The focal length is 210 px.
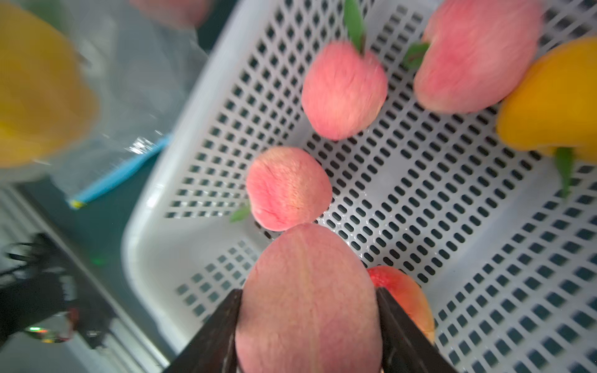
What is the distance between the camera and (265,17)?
0.425ft

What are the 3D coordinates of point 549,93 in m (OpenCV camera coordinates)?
(0.144, -0.049, 0.123)

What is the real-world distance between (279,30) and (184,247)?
0.587 feet

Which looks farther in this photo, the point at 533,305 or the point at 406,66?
the point at 406,66

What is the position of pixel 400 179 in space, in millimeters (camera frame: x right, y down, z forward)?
(91, -3, 203)

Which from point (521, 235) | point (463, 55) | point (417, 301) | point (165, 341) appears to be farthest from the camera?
point (165, 341)

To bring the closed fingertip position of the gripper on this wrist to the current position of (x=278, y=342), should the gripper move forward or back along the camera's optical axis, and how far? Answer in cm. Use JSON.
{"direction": "back", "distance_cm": 2.6}

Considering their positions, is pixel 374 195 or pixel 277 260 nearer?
pixel 277 260

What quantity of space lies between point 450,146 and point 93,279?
0.51 metres

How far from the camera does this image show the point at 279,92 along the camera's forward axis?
0.17 meters

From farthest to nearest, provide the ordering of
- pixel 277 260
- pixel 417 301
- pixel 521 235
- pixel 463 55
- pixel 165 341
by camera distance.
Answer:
pixel 165 341, pixel 521 235, pixel 417 301, pixel 463 55, pixel 277 260

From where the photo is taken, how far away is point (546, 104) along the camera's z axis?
12.4 cm

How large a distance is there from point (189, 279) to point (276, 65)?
174mm

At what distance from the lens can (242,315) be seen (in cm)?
8.1

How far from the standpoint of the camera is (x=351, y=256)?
0.292 feet

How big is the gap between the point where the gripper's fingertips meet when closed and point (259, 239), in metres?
0.15

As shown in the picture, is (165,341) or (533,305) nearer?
(533,305)

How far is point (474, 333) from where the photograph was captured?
6.17 inches

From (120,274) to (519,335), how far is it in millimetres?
469

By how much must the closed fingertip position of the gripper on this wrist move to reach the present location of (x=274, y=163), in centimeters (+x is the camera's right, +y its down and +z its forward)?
(-2.5, -6.5, 7.1)

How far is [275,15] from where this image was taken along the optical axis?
133 millimetres

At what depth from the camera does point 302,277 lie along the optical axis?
0.08 m

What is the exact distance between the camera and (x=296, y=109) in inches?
7.79

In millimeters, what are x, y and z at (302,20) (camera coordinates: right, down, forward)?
(-3, -107, 148)

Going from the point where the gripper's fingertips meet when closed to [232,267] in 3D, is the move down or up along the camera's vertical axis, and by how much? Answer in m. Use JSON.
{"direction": "down", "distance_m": 0.026}

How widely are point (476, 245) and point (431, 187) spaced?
6.1 centimetres

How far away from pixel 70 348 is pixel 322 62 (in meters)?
0.57
